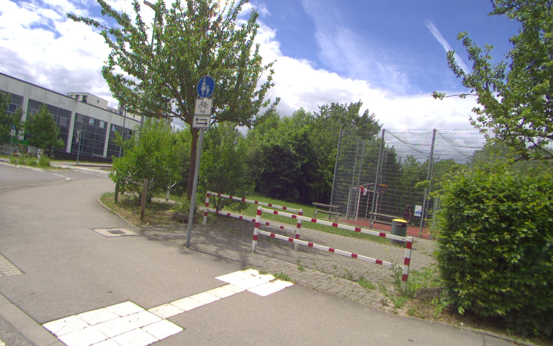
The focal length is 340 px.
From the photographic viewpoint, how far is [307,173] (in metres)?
30.3

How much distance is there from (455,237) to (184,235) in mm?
5349

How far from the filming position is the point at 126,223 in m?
7.82

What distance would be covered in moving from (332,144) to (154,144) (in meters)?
22.0

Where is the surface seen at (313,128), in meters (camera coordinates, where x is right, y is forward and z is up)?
(3.87, 35.63, 4.44)

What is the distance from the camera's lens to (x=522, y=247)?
4013mm

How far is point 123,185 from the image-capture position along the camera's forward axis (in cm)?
965

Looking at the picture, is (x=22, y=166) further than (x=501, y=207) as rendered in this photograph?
Yes

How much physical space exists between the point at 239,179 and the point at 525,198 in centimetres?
813

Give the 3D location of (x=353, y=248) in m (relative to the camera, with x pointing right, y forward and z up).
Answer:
(2.14, 9.33, -2.01)

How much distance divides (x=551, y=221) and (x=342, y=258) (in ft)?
13.9

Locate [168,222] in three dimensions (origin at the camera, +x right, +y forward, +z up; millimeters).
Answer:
(-2826, 8652, -1252)

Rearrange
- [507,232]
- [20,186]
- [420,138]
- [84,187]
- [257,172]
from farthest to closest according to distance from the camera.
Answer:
[257,172]
[420,138]
[84,187]
[20,186]
[507,232]

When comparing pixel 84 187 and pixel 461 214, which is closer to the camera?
pixel 461 214

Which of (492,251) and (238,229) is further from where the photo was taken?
(238,229)

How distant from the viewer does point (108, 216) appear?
8.17 meters

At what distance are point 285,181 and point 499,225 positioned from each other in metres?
25.1

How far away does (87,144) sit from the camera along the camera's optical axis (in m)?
56.6

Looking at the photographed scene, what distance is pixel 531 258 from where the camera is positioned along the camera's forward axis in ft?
13.0

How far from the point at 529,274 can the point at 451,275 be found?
2.73ft

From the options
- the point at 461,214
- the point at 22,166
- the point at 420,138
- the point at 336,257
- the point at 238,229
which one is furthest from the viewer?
the point at 22,166

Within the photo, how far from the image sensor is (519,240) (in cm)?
402

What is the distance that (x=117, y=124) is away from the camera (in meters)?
63.1
